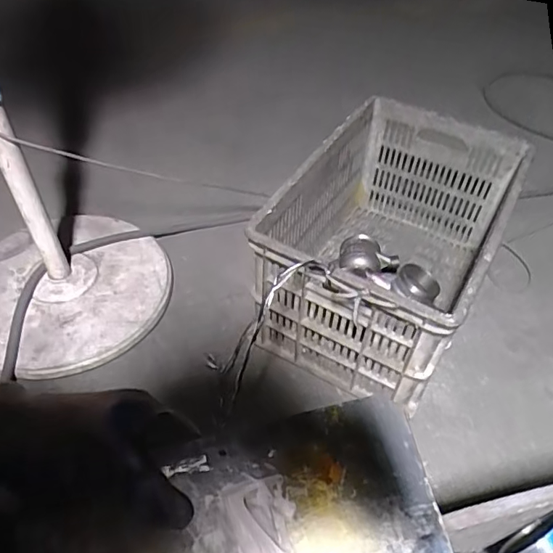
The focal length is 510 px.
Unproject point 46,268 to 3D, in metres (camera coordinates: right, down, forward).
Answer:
(-0.407, -0.015, 0.903)

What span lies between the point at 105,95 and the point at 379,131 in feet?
1.931

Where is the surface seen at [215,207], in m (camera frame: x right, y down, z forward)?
(-0.127, -0.144, 1.074)

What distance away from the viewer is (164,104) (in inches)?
41.87

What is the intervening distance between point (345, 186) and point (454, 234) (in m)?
0.236

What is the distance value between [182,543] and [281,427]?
3.40 inches

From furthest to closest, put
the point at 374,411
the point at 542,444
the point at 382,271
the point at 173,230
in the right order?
the point at 173,230
the point at 382,271
the point at 542,444
the point at 374,411

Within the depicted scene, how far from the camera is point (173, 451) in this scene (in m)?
0.313

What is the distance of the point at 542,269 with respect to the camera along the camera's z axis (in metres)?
1.008

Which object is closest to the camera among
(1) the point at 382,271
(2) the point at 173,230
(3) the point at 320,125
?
(1) the point at 382,271

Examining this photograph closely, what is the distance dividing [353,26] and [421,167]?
0.355 m

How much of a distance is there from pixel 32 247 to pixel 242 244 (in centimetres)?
39.5

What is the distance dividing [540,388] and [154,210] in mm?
820

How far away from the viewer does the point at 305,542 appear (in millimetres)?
298

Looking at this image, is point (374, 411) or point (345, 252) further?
point (345, 252)

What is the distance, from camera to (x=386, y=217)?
3.540 feet

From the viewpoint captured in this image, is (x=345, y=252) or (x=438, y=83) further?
(x=438, y=83)

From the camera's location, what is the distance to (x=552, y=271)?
1007 millimetres

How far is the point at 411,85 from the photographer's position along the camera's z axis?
4.379 ft

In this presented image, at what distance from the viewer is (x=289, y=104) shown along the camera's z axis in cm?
117.0

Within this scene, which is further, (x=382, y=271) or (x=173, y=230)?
(x=173, y=230)

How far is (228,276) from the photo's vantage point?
100.3 centimetres

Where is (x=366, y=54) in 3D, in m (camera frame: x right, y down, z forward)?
(0.204, -0.504, 1.161)
